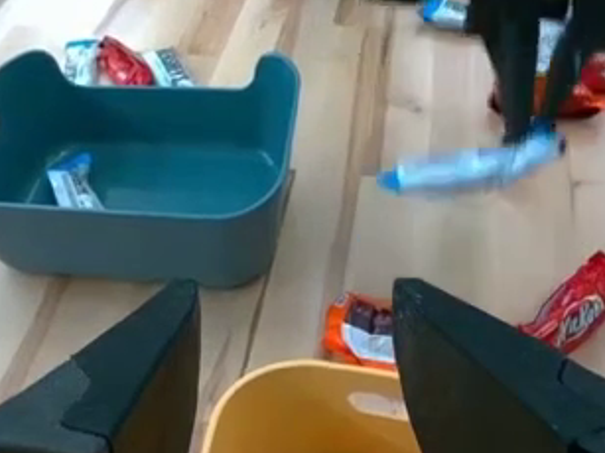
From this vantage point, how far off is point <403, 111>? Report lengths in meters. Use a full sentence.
Point <403, 111> has a depth from the camera of 0.476 m.
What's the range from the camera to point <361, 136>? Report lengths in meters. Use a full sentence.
The z-distance from the camera to point <361, 136> is 0.460 m.
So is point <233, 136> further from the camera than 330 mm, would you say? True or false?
true
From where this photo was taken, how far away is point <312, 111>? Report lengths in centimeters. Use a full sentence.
Along the camera's viewing axis, point <312, 111> is 48.0 cm out.
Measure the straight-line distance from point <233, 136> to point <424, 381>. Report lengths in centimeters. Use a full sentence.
The direct distance between point <233, 136> and point <424, 381> works out to 35.8 cm.
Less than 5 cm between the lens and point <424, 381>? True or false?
false
